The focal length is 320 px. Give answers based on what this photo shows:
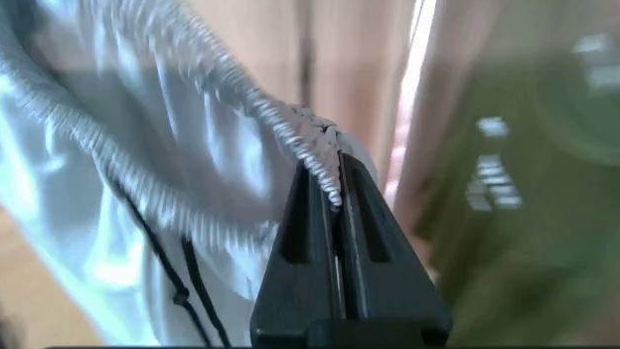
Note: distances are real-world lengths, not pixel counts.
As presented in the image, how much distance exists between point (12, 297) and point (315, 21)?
143.9 cm

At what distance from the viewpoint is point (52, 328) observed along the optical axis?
3.535 feet

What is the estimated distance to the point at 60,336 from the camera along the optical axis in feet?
3.470

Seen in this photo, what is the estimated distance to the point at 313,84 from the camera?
869 millimetres

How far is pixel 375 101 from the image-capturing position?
735mm

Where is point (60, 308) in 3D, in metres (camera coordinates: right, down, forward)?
(-0.891, 0.478, 1.122)

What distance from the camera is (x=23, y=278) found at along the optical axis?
3.976 feet

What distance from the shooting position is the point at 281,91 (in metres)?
0.951

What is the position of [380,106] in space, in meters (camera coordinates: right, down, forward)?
(0.159, -0.153, 0.734)

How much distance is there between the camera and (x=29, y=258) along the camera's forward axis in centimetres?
127.2

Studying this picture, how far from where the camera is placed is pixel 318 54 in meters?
0.793

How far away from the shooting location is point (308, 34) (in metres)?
0.779

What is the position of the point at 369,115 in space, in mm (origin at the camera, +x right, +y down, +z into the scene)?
(141, -139, 769)
